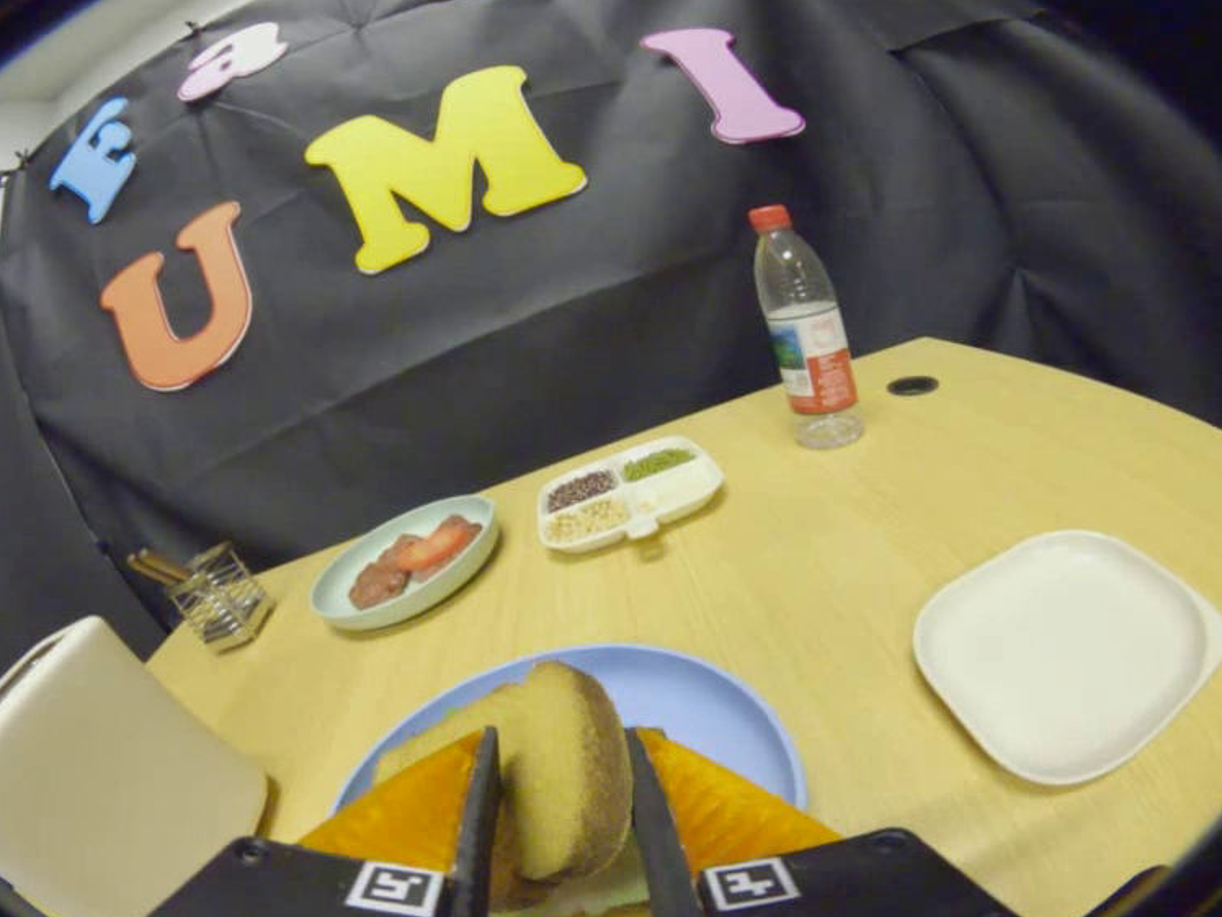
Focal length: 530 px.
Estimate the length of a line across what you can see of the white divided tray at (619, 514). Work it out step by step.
True span ≈ 17.0 cm
Edges: (537, 527), (716, 464)
Span in the image = √((716 - 537)² + (527 - 464)²) = 190 px
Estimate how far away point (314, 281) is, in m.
0.630
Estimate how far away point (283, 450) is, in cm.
70.9
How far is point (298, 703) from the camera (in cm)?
32.1
